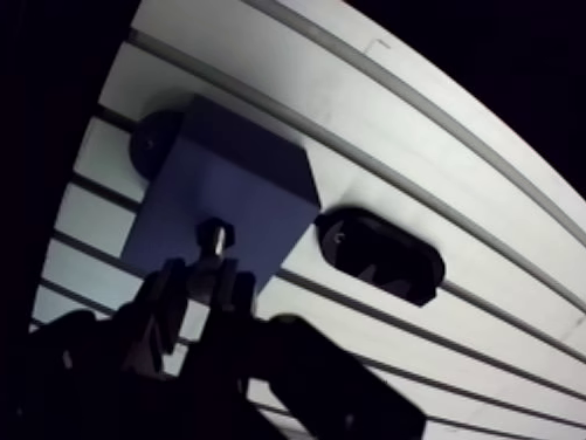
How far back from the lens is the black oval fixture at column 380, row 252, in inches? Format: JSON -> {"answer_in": 11.2}
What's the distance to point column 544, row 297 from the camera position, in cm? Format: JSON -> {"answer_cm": 35.9}
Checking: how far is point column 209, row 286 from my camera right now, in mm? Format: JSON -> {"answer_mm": 173}
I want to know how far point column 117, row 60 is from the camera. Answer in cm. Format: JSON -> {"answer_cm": 23.0}
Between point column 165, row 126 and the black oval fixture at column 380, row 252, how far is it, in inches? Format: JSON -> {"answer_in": 6.0}
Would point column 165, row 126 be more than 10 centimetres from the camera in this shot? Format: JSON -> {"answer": true}
